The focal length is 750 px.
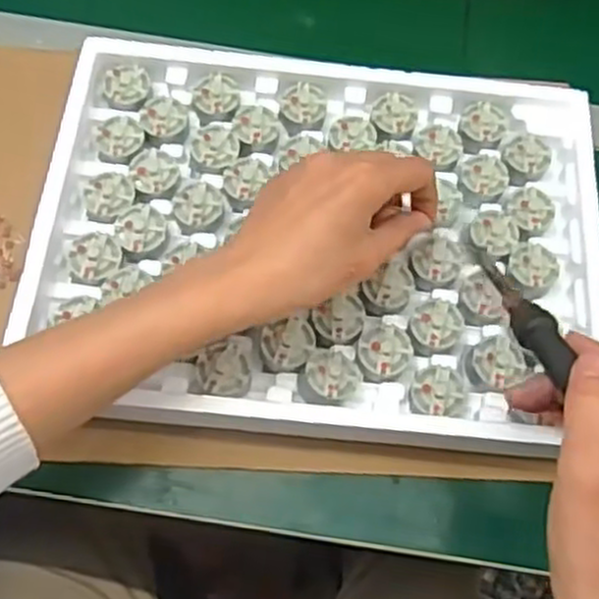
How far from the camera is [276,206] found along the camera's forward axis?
1.311ft

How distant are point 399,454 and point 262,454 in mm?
82

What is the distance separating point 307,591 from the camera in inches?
39.34

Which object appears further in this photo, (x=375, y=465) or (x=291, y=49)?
(x=291, y=49)

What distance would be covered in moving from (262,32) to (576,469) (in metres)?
0.506

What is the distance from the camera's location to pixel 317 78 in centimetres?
50.9

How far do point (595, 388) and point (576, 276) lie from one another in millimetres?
137

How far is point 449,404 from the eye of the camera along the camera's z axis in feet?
1.420

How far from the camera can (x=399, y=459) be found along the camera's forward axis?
0.458m

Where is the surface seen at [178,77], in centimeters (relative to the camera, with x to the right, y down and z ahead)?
(-8.3, -15.2, 51.0)

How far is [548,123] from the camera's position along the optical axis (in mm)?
508

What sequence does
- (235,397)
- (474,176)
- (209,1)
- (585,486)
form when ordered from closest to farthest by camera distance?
1. (585,486)
2. (235,397)
3. (474,176)
4. (209,1)

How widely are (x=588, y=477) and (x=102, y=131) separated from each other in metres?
0.354

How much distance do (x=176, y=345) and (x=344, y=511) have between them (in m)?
0.154

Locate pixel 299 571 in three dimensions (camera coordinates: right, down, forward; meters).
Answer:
(0.001, 0.346, 0.989)

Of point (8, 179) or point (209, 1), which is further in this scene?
point (209, 1)

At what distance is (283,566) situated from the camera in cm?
96.0

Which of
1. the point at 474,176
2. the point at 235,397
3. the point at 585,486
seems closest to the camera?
the point at 585,486

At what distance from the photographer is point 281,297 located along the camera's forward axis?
0.382m

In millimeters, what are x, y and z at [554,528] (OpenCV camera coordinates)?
(119, 107, 356)

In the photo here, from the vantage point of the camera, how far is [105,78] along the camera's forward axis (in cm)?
50.8

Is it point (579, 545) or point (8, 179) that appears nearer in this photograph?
point (579, 545)

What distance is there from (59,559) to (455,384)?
43.3 cm
